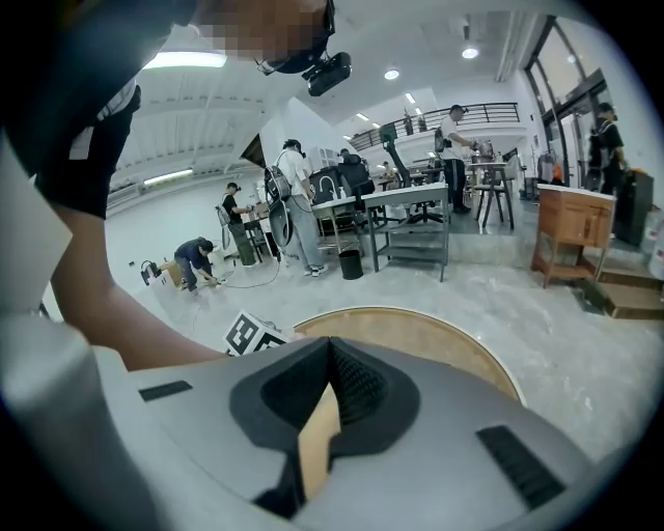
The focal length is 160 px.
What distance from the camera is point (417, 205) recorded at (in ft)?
6.33

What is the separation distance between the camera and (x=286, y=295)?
1.56 metres

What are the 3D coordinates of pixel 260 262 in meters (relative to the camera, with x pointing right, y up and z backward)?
(-1.445, -0.015, -2.929)

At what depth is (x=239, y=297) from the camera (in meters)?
1.74

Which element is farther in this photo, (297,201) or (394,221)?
(394,221)

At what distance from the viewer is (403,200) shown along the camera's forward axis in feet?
3.70

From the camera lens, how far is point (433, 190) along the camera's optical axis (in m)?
0.94

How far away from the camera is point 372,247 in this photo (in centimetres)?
152.0

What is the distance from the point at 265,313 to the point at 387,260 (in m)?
1.43

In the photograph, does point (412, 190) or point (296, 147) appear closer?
point (412, 190)

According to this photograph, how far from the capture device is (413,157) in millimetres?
5359

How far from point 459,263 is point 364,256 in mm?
1127

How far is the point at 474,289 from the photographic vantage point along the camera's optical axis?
968 mm

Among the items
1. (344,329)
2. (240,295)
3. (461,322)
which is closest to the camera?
(344,329)

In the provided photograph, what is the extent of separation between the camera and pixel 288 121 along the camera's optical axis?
6.203 ft

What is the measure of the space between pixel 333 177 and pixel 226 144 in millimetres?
3060

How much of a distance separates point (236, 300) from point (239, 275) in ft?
3.46

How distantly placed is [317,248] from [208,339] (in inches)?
56.70

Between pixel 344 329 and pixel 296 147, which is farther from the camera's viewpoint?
pixel 296 147

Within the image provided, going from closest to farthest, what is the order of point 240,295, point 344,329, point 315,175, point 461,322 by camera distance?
point 344,329, point 461,322, point 240,295, point 315,175

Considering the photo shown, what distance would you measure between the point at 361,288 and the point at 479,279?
1.05 m

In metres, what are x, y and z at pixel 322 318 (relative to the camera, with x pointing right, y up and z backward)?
(-0.038, -0.177, -0.470)

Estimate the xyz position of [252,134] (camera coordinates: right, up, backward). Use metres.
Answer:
(-1.662, 2.608, -2.456)
